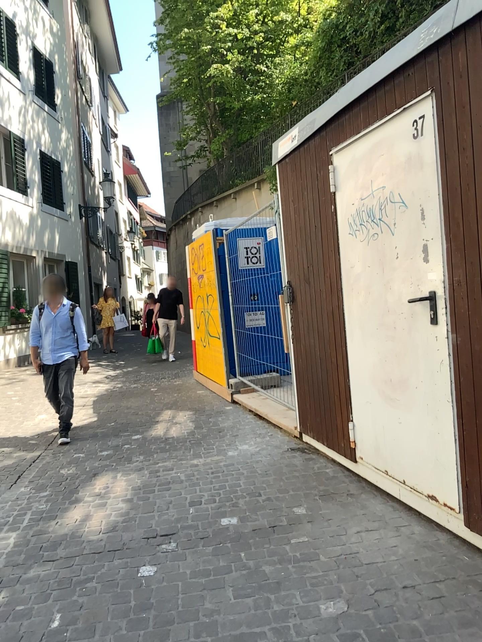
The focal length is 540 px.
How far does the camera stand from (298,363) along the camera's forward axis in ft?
13.3

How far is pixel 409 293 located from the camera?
2.77 m

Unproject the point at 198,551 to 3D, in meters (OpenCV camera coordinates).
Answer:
(-0.23, 1.20, 2.78)

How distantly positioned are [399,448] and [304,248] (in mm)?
1590

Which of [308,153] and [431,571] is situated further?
[308,153]

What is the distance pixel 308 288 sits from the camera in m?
3.87

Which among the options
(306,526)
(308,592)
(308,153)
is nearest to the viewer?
(308,592)

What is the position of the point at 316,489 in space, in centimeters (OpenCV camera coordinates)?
(48, 111, 350)

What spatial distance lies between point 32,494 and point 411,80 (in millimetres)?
3597

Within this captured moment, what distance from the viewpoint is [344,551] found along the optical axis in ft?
8.71

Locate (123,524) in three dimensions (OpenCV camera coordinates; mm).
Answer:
(-709, 1224, 3211)

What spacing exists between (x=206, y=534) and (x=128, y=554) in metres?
0.43

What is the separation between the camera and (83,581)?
8.54ft

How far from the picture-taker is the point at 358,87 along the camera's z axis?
303 cm

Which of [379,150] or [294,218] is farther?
[294,218]

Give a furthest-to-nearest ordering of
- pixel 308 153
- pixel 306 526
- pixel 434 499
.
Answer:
pixel 308 153 > pixel 306 526 > pixel 434 499

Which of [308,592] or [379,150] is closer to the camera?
[308,592]

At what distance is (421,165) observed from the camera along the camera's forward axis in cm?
256

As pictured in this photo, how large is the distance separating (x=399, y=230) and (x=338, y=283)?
814 millimetres

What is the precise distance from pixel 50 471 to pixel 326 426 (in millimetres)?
2260

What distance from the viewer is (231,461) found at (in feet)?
13.8

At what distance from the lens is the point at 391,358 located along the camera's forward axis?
3.00 metres

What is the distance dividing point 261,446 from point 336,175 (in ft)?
7.59
